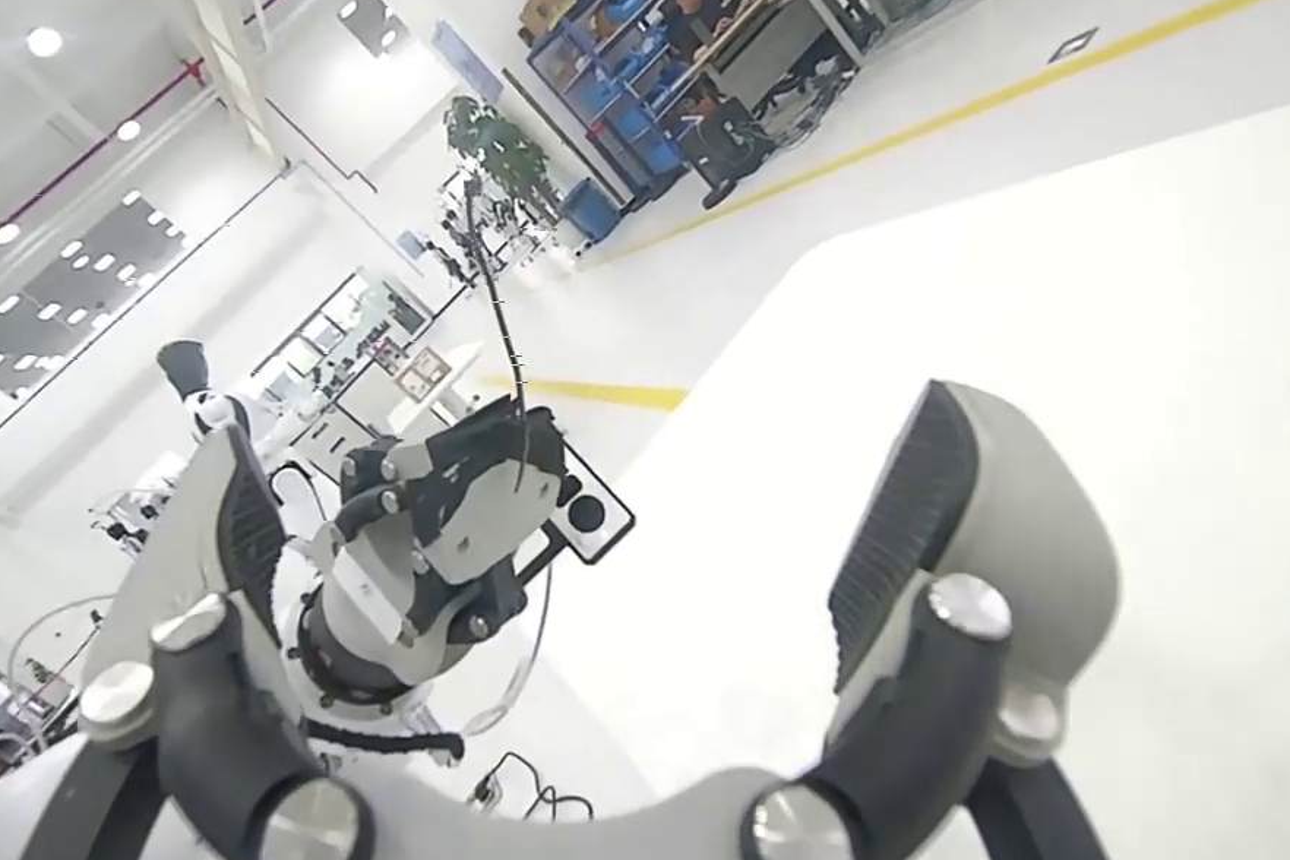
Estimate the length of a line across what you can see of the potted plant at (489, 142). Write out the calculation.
True size ≈ 132.4 cm
Opposite edges: (448, 108), (561, 203)
Size in pixels = √((561 - 448)² + (203 - 108)²) = 148 px
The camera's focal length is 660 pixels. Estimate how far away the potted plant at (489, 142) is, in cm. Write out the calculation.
Depth = focal length · true size / size in pixels = 660 · 132.4 / 148 = 590.4 cm
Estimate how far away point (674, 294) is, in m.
3.591
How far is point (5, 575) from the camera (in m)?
6.014
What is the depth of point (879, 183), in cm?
264.9
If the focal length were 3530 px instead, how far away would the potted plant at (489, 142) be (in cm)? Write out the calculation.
Depth = focal length · true size / size in pixels = 3530 · 132.4 / 148 = 3157.9 cm
